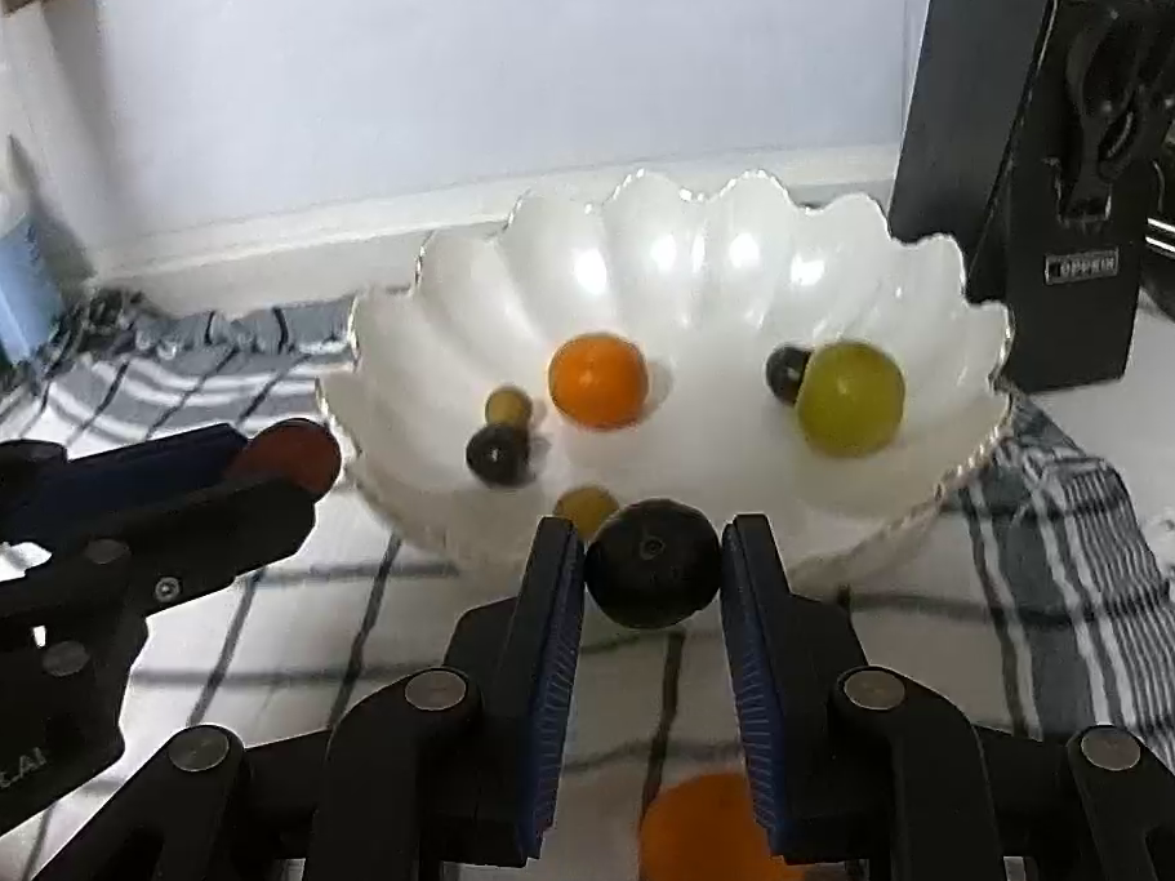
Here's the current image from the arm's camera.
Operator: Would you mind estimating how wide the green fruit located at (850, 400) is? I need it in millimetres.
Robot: 43 millimetres
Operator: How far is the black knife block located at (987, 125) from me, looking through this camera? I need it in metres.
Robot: 0.321 metres
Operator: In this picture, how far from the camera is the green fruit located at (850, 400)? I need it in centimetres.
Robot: 30.9 centimetres
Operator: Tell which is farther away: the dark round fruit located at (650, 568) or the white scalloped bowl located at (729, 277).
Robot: the white scalloped bowl
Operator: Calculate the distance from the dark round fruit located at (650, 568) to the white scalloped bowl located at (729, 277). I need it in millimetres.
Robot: 320 millimetres
